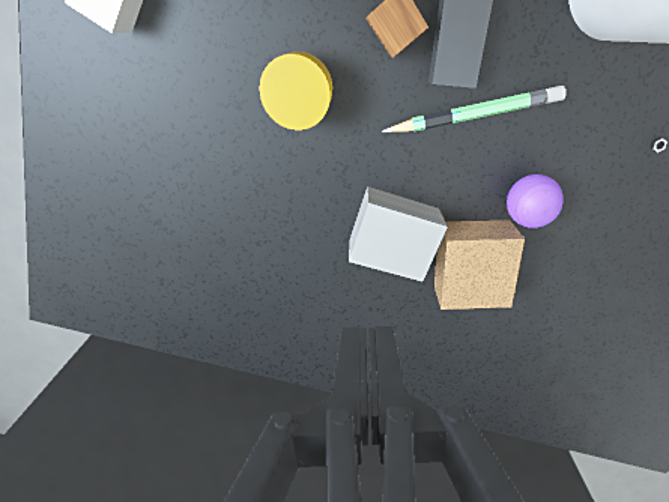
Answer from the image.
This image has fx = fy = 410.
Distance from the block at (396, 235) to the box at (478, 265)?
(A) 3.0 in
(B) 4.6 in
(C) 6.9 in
A
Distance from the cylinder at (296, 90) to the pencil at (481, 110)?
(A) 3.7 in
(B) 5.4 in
B
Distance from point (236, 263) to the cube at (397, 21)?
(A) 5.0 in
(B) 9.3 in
B
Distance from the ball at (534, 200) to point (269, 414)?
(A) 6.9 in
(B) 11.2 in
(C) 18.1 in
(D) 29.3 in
C
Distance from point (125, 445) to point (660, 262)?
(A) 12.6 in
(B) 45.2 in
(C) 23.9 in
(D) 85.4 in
C
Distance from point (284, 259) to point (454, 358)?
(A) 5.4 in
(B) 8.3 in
B
